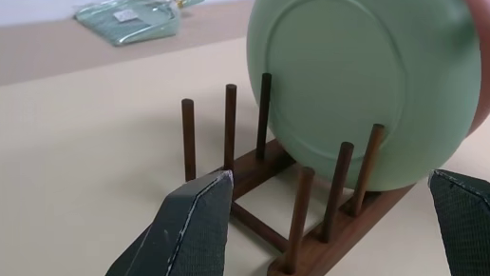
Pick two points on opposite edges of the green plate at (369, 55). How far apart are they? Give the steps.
Physical span ≈ 15.6 cm
Edges: (271, 105), (466, 7)
Apparent span = √((466 − 271)² + (105 − 7)²) = 218 px
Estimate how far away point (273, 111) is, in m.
0.310
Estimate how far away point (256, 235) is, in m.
0.276
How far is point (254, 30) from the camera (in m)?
0.291
